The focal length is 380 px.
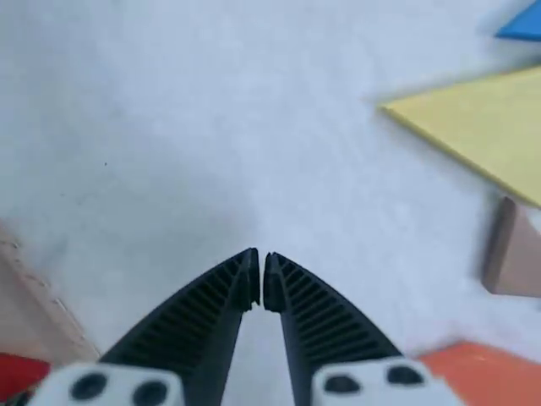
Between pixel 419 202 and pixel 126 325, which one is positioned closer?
pixel 419 202

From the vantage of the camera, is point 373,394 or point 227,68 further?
point 227,68

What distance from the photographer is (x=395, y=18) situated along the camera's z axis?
11.5 centimetres

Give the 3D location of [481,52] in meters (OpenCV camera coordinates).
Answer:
(0.061, -0.046, 0.116)

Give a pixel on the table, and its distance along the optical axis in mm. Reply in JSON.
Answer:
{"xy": [168, 127], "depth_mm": 131}

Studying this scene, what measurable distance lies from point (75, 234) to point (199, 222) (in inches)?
1.92

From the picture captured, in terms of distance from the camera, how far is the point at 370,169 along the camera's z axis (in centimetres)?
13.1

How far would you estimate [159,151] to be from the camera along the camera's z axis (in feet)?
0.440

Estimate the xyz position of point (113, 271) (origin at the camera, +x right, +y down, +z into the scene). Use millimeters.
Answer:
(-66, 27, 152)

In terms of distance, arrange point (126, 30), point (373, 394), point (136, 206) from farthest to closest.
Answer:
1. point (136, 206)
2. point (126, 30)
3. point (373, 394)

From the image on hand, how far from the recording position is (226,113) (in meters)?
0.128

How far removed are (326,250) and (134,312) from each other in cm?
8.4

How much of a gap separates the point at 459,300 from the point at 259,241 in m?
0.080

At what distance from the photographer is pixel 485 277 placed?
140 millimetres

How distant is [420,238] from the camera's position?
13.8cm

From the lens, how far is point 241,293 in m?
0.114

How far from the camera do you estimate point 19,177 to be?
140 mm

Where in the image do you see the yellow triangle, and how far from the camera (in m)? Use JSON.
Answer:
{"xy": [482, 127], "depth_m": 0.118}
